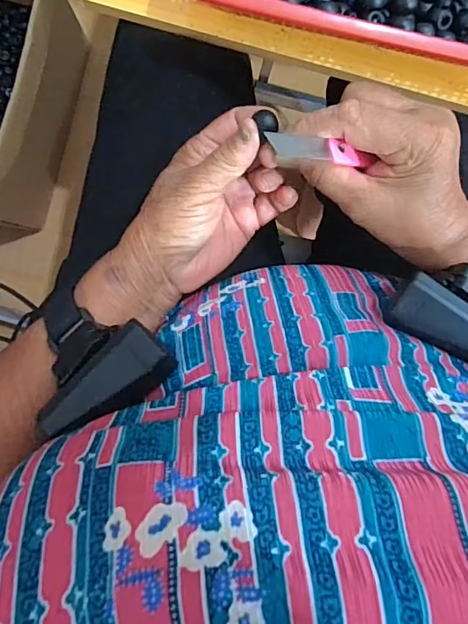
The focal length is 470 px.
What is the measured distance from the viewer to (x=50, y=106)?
2.104 ft

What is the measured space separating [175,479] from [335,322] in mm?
122

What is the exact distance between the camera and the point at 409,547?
6.52 inches

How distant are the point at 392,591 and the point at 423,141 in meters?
0.186

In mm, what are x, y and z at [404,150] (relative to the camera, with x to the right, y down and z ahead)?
(89, -85, 226)

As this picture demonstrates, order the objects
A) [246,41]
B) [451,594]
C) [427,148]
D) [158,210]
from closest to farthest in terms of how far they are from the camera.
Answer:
[451,594] < [427,148] < [158,210] < [246,41]

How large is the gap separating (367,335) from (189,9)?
0.275m

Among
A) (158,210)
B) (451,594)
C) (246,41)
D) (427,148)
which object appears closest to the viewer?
(451,594)

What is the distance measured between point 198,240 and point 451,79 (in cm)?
24.7

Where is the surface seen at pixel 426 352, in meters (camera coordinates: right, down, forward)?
(0.104, 0.018, 0.259)

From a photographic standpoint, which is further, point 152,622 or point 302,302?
point 302,302

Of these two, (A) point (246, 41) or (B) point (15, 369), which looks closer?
(B) point (15, 369)

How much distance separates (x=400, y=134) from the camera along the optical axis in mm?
223

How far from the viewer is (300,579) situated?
15.9cm

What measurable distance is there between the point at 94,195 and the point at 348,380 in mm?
249

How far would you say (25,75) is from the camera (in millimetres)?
575

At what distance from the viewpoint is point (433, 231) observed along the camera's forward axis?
0.852 feet

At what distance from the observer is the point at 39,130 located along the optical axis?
0.639m

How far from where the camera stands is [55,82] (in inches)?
24.94

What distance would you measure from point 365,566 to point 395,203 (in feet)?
0.562

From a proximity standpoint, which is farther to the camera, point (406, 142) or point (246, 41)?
point (246, 41)

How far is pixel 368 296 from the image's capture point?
0.948 ft

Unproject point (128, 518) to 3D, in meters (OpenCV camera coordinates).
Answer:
(-0.035, 0.065, 0.176)
